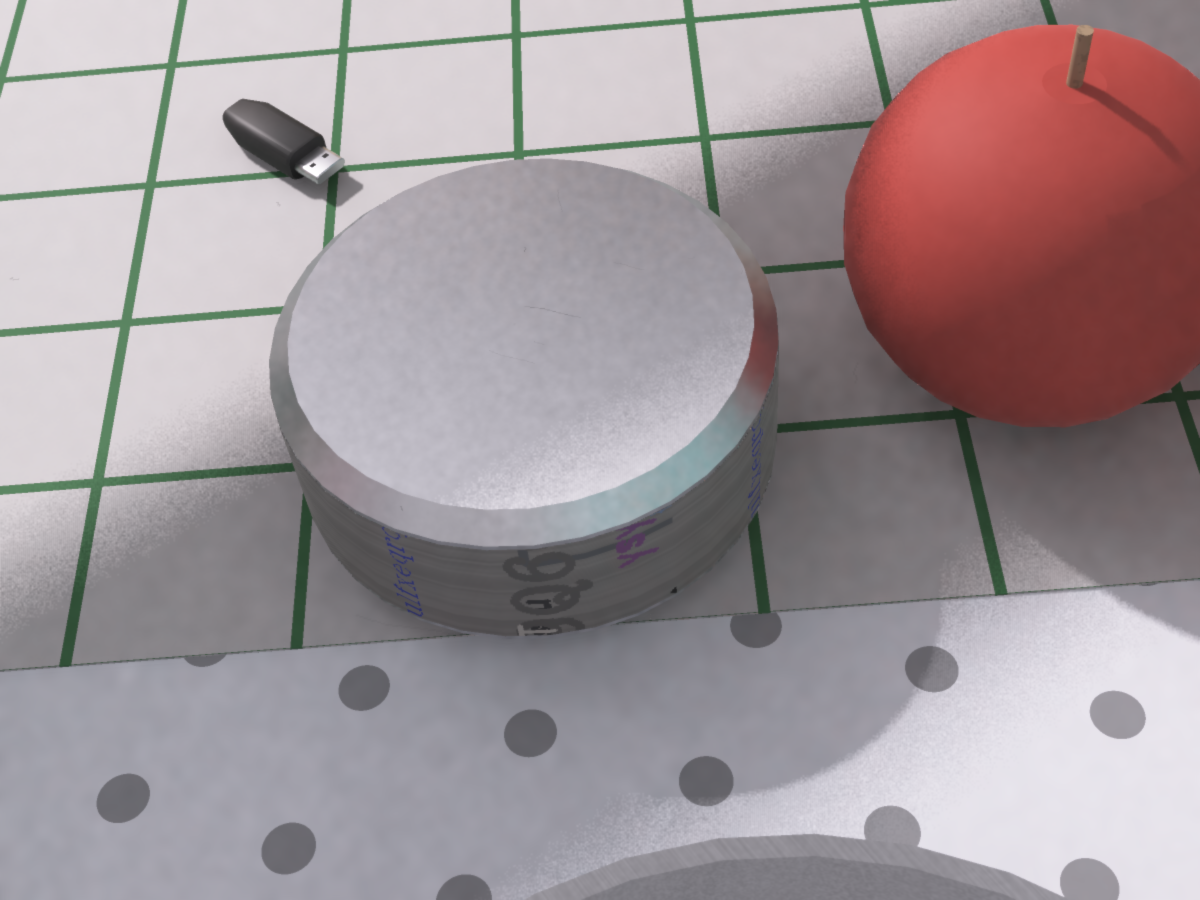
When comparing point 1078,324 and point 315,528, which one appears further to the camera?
point 315,528

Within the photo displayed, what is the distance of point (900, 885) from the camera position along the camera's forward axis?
0.206 m

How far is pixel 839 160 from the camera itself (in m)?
0.337

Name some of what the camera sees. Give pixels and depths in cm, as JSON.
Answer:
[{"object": "can", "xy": [530, 396], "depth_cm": 25.9}]

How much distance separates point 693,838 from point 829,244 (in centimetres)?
12.8

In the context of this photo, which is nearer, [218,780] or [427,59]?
[218,780]

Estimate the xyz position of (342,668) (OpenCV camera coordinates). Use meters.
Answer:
(-0.043, 0.036, 0.272)

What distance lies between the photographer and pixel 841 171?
0.335m

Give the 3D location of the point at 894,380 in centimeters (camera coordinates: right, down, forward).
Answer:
(5.4, -1.3, 30.0)

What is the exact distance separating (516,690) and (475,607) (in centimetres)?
1.6

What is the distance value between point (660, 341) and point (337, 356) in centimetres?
5.3

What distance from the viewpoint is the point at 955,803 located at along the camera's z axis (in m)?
0.250

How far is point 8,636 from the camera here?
0.280 meters

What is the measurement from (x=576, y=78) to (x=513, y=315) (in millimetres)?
107

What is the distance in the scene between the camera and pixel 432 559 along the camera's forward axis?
0.253 m

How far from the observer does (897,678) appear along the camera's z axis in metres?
0.263

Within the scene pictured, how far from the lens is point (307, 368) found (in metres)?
0.266

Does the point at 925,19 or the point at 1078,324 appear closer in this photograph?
the point at 1078,324
